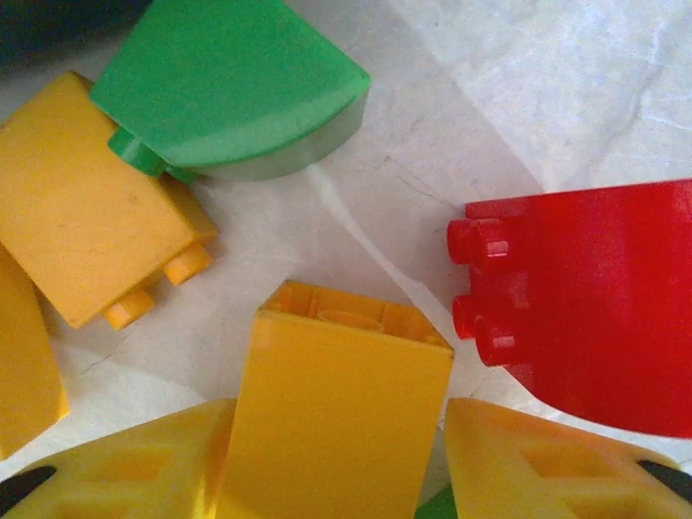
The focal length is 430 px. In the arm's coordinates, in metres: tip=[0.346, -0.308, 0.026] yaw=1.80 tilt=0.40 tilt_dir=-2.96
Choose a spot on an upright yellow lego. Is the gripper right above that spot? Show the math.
Upright yellow lego: at (336, 416)
Where the gripper would land: (343, 421)
Offset right in the picture ≈ -0.001 m
Offset up in the picture ≈ 0.012 m
Picture right, in the arm's axes = (cos(yaw), sin(yaw)) = (cos(1.80), sin(1.80)) = (-0.227, 0.974)
Picture up, in the arm's axes = (-sin(yaw), cos(yaw)) = (-0.974, -0.227)
Move = offset right · picture right + offset up · picture up = -0.001 · (-0.227, 0.974) + 0.012 · (-0.974, -0.227) = (-0.011, -0.004) m
Goal = tip + move = (0.346, -0.308) + (-0.011, -0.004) = (0.335, -0.312) m
Distance to move = √((-0.011)² + (-0.004)²) = 0.012 m
Lined up (within 0.02 m)? 0.012 < 0.02, so yes
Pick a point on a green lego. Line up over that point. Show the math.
Green lego: at (233, 87)
Where the gripper would land: (343, 421)
Offset right in the picture ≈ -0.016 m
Offset up in the picture ≈ 0.062 m
Picture right, in the arm's axes = (cos(yaw), sin(yaw)) = (cos(1.80), sin(1.80)) = (-0.227, 0.974)
Picture up, in the arm's axes = (-sin(yaw), cos(yaw)) = (-0.974, -0.227)
Move = offset right · picture right + offset up · picture up = -0.016 · (-0.227, 0.974) + 0.062 · (-0.974, -0.227) = (-0.057, -0.030) m
Goal = tip + move = (0.346, -0.308) + (-0.057, -0.030) = (0.289, -0.338) m
Distance to move = √((-0.057)² + (-0.030)²) = 0.064 m
Already lined up (within 0.02 m)? 0.064 ≥ 0.02, so no
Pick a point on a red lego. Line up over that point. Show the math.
Red lego: at (589, 302)
Where the gripper would land: (343, 421)
Offset right in the picture ≈ 0.032 m
Offset up in the picture ≈ 0.032 m
Picture right, in the arm's axes = (cos(yaw), sin(yaw)) = (cos(1.80), sin(1.80)) = (-0.227, 0.974)
Picture up, in the arm's axes = (-sin(yaw), cos(yaw)) = (-0.974, -0.227)
Move = offset right · picture right + offset up · picture up = 0.032 · (-0.227, 0.974) + 0.032 · (-0.974, -0.227) = (-0.038, 0.024) m
Goal = tip + move = (0.346, -0.308) + (-0.038, 0.024) = (0.308, -0.284) m
Distance to move = √((-0.038)² + 0.024²) = 0.045 m
Already lined up (within 0.02 m)? 0.045 ≥ 0.02, so no
